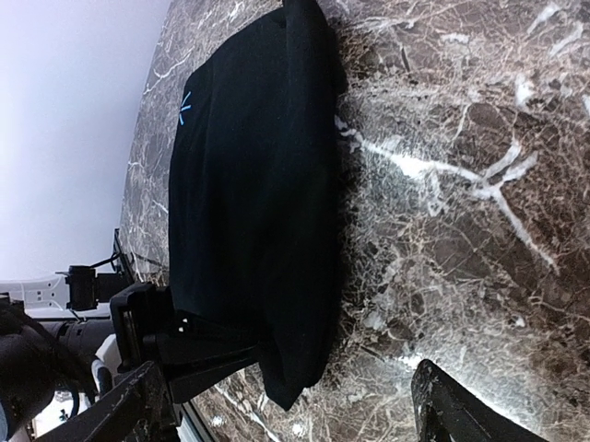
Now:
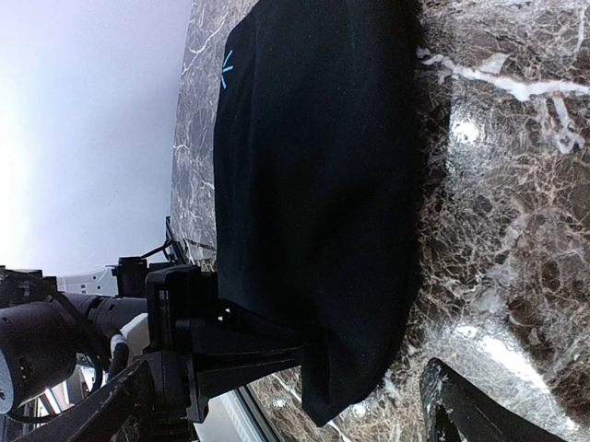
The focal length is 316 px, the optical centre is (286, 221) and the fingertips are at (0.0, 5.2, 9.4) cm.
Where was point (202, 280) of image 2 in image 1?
[158, 296]
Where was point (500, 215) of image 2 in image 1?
[382, 257]
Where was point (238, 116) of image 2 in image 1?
[193, 148]
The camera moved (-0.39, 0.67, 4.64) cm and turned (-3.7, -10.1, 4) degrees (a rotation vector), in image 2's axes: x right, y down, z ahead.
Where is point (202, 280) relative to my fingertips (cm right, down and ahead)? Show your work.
Same point in image 1: (158, 296)
Lens distortion: too large to triangulate
Depth by eye ≈ 20.4 cm
Right of the camera ≈ -5.6 cm
Down from the camera ≈ 3.9 cm
Offset = (right, down, depth) - fingertips = (-5.6, 3.9, 20.4) - (0.0, 5.2, 9.4) = (-5.6, -1.3, 11.0) cm
Would closing now pinch that exact spot? no
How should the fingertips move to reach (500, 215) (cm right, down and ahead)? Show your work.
Same point in image 1: (382, 257)
Lens distortion: too large to triangulate
Depth by eye ≈ 10.3 cm
Right of the camera ≈ 8.2 cm
Down from the camera ≈ -0.3 cm
Offset = (right, down, depth) - fingertips = (8.2, -0.3, 10.3) - (0.0, 5.2, 9.4) = (8.2, -5.5, 0.9) cm
Would closing now pinch that exact spot? no
